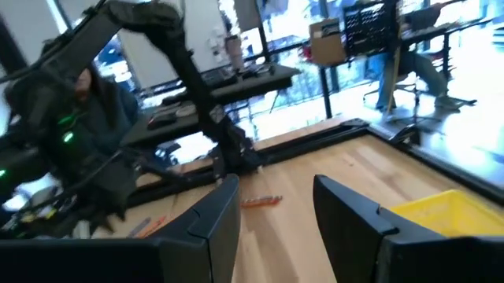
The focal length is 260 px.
Measure the sideways offset of the yellow bin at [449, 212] from the jaws. [metres]

Right 0.260m.

Along the gripper frame's vertical axis, how far is the yellow bin from where the gripper points? [metres]

Down 0.164m.

How far does the TCP still need to travel forward to reach the level of the yellow bin? [metres]

About 0.203m.

